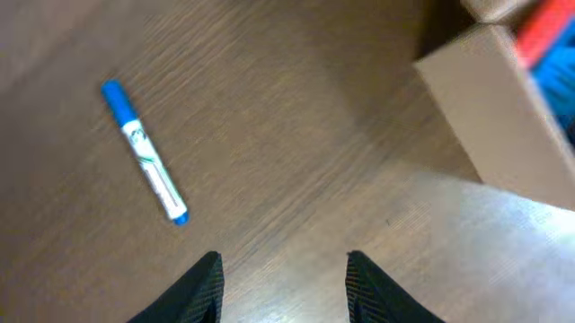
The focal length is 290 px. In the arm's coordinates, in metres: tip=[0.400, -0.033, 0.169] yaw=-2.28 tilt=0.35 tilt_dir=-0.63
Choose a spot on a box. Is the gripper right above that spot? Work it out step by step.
Box: at (491, 104)
Where the gripper would land: (293, 177)
Gap right in the image: about 0.136 m
Gap up in the image: about 0.063 m
Image right, in the arm's axes = (cos(yaw), sin(yaw)) = (cos(-2.28), sin(-2.28)) = (-0.651, -0.759)
Image up, in the arm's axes = (-sin(yaw), cos(yaw)) = (0.759, -0.651)
Move = gap right * image right + gap up * image up = 0.136 * (-0.651, -0.759) + 0.063 * (0.759, -0.651) = (-0.041, -0.144) m
Target = tip + move = (0.400, -0.033) + (-0.041, -0.144) = (0.359, -0.177) m
Distance to move = sqrt((-0.041)^2 + (-0.144)^2) = 0.150 m
Lined up (within 0.02 m)? 0.150 >= 0.02, so no
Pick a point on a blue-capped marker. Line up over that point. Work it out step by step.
Blue-capped marker: at (114, 94)
Where the gripper would land: (293, 177)
Gap right in the image: about -0.157 m
Gap up in the image: about 0.074 m
Image right, in the arm's axes = (cos(yaw), sin(yaw)) = (cos(-2.28), sin(-2.28)) = (-0.651, -0.759)
Image up, in the arm's axes = (-sin(yaw), cos(yaw)) = (0.759, -0.651)
Move = gap right * image right + gap up * image up = -0.157 * (-0.651, -0.759) + 0.074 * (0.759, -0.651) = (0.158, 0.071) m
Target = tip + move = (0.400, -0.033) + (0.158, 0.071) = (0.558, 0.038) m
Distance to move = sqrt(0.158^2 + 0.071^2) = 0.173 m
Lined up before the move (within 0.02 m)? 0.173 >= 0.02, so no
